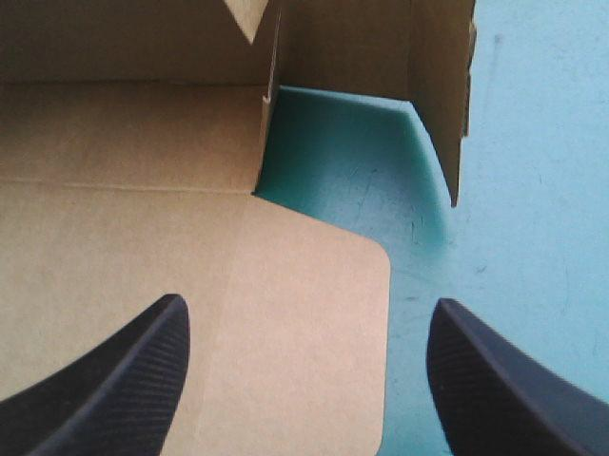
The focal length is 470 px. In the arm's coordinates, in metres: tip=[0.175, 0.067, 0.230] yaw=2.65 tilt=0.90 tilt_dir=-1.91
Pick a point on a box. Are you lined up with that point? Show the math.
Box: at (136, 102)
Spot straight below the gripper: (354, 404)
Error right in the picture ≈ -0.162 m
Error up in the picture ≈ 0.223 m
Picture right, in the arm's axes = (cos(yaw), sin(yaw)) = (cos(2.65), sin(2.65)) = (-0.882, 0.472)
Picture up, in the arm's axes = (-sin(yaw), cos(yaw)) = (-0.472, -0.882)
Move = error right × picture right + error up × picture up = -0.162 × (-0.882, 0.472) + 0.223 × (-0.472, -0.882) = (0.038, -0.273) m
New position = tip + move = (0.175, 0.067) + (0.038, -0.273) = (0.213, -0.206) m
Distance to move = √(0.038² + (-0.273)²) = 0.276 m
Lined up (within 0.02 m)? 0.276 ≥ 0.02, so no
